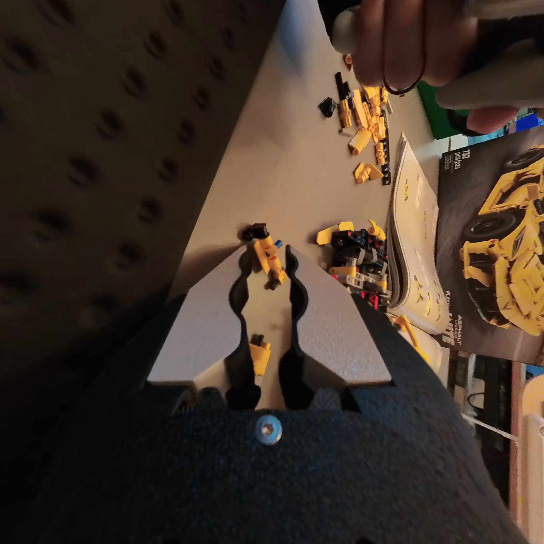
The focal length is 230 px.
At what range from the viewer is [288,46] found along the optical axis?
179 mm

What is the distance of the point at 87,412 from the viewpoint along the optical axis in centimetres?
5.6

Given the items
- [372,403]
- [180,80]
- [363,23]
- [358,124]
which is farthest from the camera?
[358,124]

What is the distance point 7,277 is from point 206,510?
0.272ft

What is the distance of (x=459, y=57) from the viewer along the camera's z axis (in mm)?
115

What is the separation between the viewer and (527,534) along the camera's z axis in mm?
257

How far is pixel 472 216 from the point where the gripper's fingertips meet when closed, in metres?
0.449

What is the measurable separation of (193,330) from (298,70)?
0.220m

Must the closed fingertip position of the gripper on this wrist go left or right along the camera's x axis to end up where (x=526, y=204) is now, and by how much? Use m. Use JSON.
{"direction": "right", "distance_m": 0.406}

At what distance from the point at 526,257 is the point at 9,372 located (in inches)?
21.78

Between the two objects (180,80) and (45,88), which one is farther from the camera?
(180,80)

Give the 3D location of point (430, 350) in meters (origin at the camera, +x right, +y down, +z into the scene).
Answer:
(0.229, 0.113, 0.330)

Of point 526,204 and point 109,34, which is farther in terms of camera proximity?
point 526,204

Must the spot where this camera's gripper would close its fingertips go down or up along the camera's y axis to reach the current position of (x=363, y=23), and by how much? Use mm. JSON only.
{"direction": "up", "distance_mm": 122}

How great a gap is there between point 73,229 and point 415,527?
0.115 meters

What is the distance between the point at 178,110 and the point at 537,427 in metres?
0.477

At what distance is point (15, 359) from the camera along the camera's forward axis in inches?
2.73

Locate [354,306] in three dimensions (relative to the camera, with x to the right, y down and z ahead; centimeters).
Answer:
(3.2, 1.3, 8.8)

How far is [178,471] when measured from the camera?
44 mm

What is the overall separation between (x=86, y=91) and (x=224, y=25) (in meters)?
0.087

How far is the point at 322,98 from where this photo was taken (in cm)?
20.8

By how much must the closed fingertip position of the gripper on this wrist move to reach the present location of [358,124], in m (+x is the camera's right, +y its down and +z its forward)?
(0.096, -0.147, 0.099)

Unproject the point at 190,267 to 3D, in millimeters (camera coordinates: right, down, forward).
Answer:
(-46, -3, 128)

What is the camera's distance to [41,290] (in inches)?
2.87

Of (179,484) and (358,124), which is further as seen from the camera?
(358,124)

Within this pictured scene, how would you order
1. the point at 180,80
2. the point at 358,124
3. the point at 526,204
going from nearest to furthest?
the point at 180,80
the point at 358,124
the point at 526,204

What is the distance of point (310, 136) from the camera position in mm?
197
